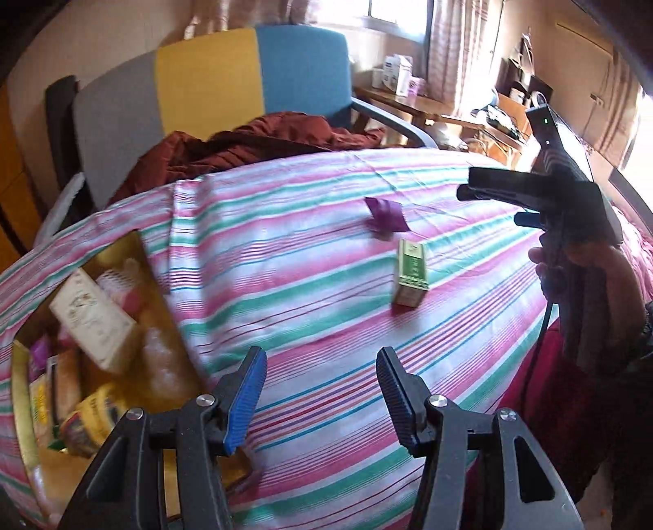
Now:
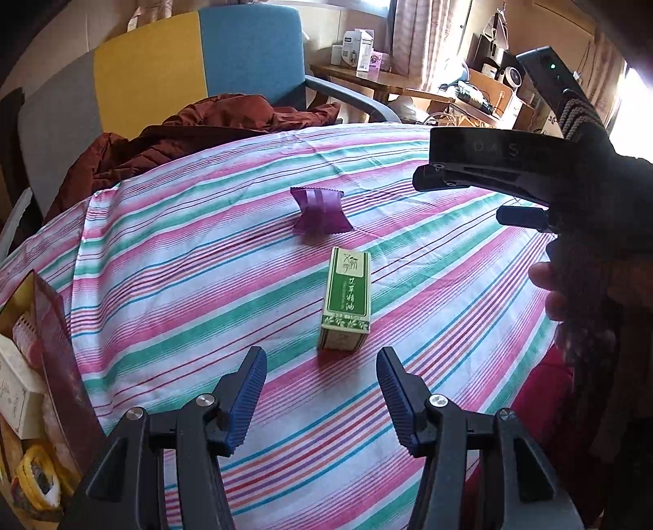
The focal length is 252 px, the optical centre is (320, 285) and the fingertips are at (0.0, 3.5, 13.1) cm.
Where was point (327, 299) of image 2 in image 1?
[400, 269]
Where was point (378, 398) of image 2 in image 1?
[432, 339]
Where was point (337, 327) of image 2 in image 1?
[408, 285]
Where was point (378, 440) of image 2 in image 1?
[433, 367]
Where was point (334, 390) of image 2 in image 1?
[403, 330]
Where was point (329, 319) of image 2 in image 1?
[403, 279]
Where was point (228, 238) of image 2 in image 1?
[319, 228]
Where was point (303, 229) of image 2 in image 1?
[376, 227]
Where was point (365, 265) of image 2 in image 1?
[422, 251]
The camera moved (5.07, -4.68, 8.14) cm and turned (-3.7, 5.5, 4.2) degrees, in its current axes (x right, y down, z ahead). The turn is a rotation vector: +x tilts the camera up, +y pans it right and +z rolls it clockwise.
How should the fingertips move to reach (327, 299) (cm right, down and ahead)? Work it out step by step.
Match in image 1: (400, 269)
Lens distortion: small
Corrected for the turn = (400, 269) rotated by (3.7, -5.5, -4.2) degrees = (373, 248)
Parallax in y = 248 - 299 = -51 px
Pixels from centre = 248 - 285 = -37 px
Depth = (focal length * move down - pixels from centre * move ahead) / parallax = (252 * (-4.68) - (-37) * 8.14) / (-51) = (-1179.36 - (-301.18)) / (-51) = -878.18 / (-51) = 17.2 cm
Right of the camera = (x - centre x) * depth / focal length = (327 - 320) * 17.2 / 252 = 0.5 cm
Down from the camera = (y - centre y) * depth / focal length = (299 - 285) * 17.2 / 252 = 1.0 cm
From the fingertips = (right, down, depth) - fingertips = (0.5, 1.0, 17.2) - (0.0, 3.5, 13.1) = (0.5, -2.5, 4.1) cm
Is that point where the fingertips would close? no
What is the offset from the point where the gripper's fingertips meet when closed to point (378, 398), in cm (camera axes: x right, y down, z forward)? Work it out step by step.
Match in image 1: (432, 339)
Lens distortion: small
Corrected for the turn = (432, 339) rotated by (3.7, -5.5, -4.2) degrees = (406, 313)
Parallax in y = 313 - 398 = -85 px
Pixels from centre = 313 - 285 = 28 px
Depth = (focal length * move down - pixels from centre * move ahead) / parallax = (252 * (-4.68) - 28 * 8.14) / (-85) = (-1179.36 - 227.92) / (-85) = -1407.28 / (-85) = 16.6 cm
Right of the camera ≈ 4.2 cm
Down from the camera ≈ 8.2 cm
From the fingertips = (right, down, depth) - fingertips = (4.2, 8.2, 16.6) - (0.0, 3.5, 13.1) = (4.2, 4.7, 3.5) cm
Is that point where the fingertips would close? no
